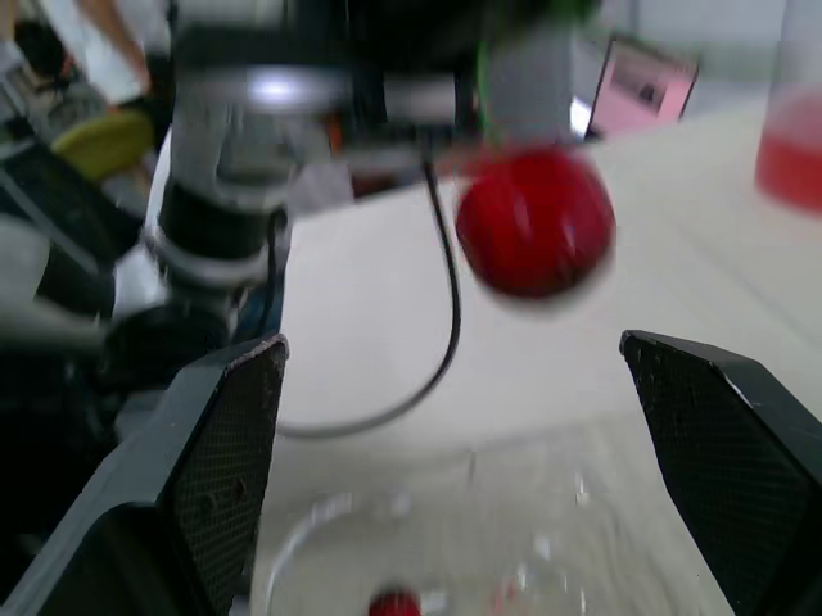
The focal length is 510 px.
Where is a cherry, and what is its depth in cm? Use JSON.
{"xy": [536, 221], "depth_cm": 8.6}
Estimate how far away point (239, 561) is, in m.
0.072
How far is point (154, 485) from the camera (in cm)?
5.6
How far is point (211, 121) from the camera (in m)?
0.216
